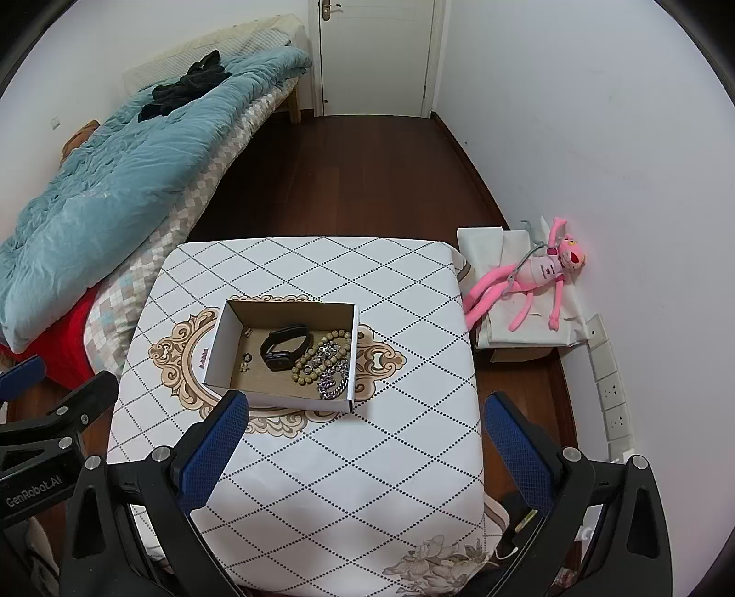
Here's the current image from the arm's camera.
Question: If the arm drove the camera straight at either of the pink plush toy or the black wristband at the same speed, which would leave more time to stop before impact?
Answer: the pink plush toy

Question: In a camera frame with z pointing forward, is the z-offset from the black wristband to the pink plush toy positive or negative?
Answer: positive

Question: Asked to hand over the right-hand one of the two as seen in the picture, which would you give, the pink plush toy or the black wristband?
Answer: the pink plush toy

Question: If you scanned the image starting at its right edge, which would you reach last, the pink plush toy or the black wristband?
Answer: the black wristband

